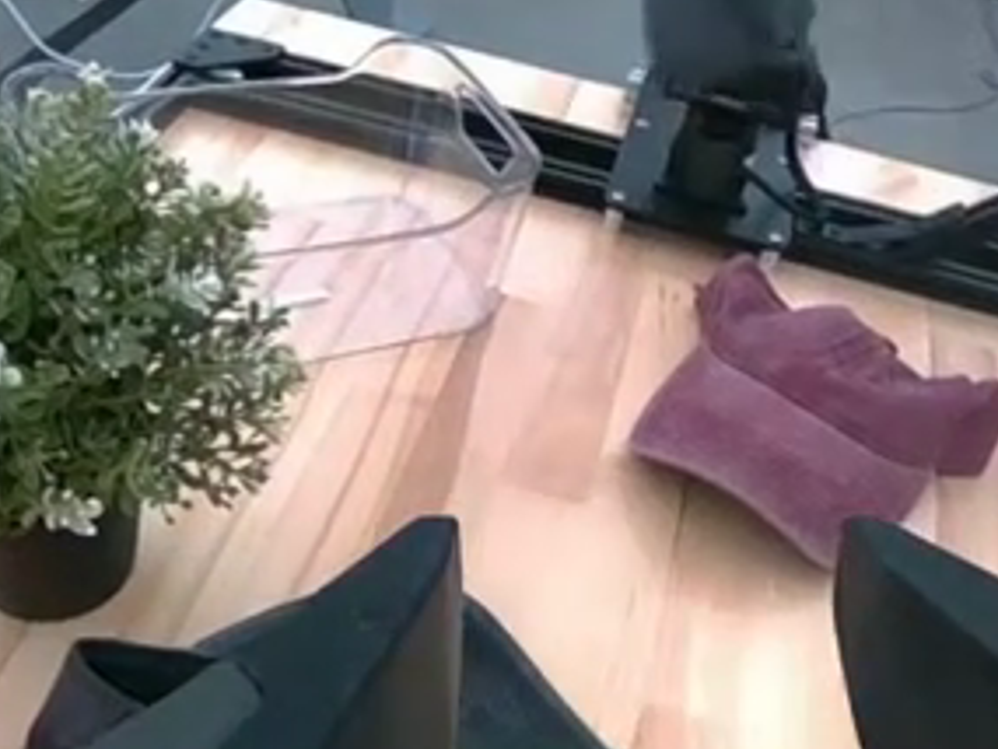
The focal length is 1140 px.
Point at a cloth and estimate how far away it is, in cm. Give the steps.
Location: (796, 418)
Opposite edges: (685, 361), (930, 482)
Size in the image = √((930 - 685)² + (482 - 361)²) = 273 px
Actual size ≈ 14.8 cm
Distance from the camera = focal length · actual size / size in the image = 1140 · 14.8 / 273 = 61.8 cm
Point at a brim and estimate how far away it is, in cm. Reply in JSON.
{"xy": [726, 432], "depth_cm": 57.7}
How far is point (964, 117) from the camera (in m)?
3.142
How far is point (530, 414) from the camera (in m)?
0.628
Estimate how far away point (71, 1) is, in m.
2.825
